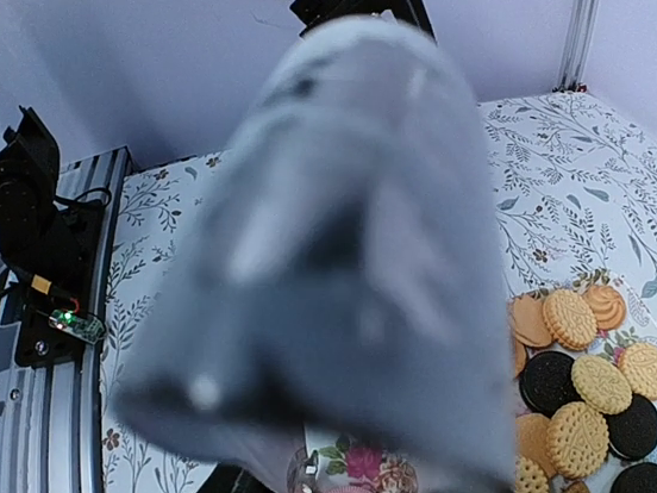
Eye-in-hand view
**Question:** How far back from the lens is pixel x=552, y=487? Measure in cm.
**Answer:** Its depth is about 18.3 cm.

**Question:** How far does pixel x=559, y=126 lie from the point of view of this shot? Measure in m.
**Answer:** Somewhere near 0.465 m.

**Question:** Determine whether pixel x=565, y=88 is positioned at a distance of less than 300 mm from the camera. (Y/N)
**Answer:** N

